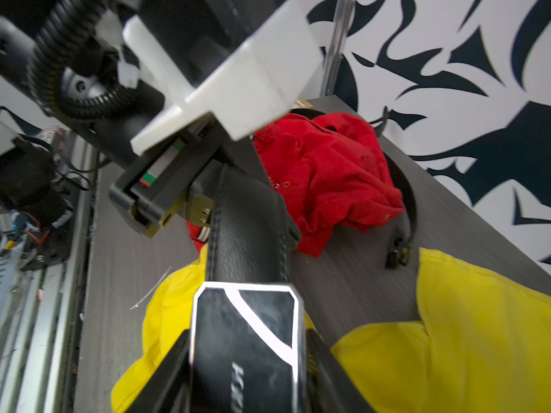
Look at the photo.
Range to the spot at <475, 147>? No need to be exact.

about 0.49 meters

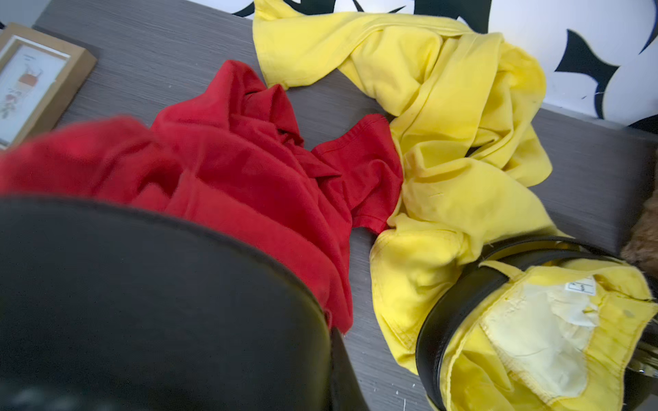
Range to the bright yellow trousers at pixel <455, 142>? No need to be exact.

about 0.29 meters

